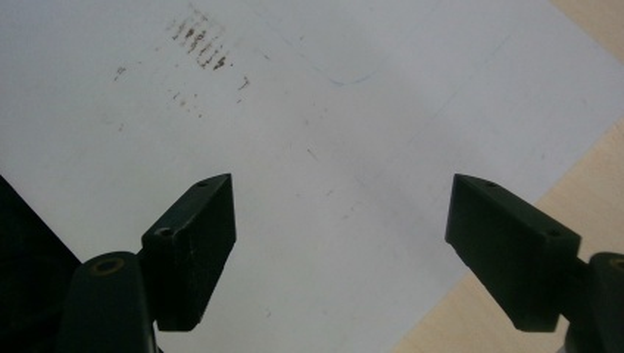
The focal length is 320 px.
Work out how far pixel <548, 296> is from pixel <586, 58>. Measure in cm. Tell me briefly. The segment joining pixel <548, 296> and pixel <586, 58> has a length of 34.1 centimeters.
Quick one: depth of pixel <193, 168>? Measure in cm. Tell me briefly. Measured from the camera, pixel <193, 168> is 31.4 centimeters away.
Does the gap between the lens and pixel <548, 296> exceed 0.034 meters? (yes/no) yes
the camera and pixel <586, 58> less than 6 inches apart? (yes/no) no
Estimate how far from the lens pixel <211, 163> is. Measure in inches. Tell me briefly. Relative to the camera, pixel <211, 163> sits at a depth of 12.3 inches.
